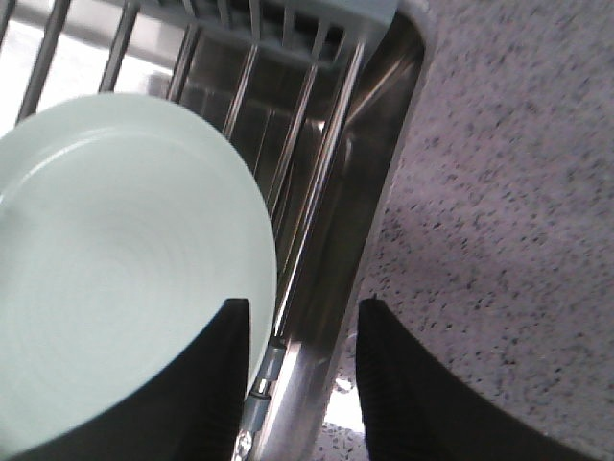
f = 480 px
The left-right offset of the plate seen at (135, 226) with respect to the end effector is 82 millimeters left.
